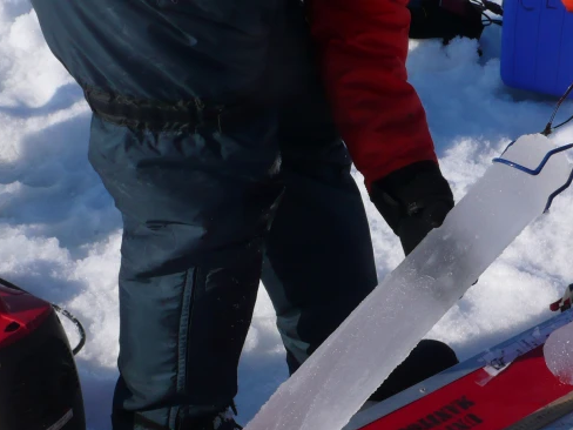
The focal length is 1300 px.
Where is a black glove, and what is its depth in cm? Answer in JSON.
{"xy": [412, 201], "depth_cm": 174.6}
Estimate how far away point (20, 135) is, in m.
2.795
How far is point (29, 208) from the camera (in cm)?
258.3
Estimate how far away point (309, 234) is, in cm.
191.6
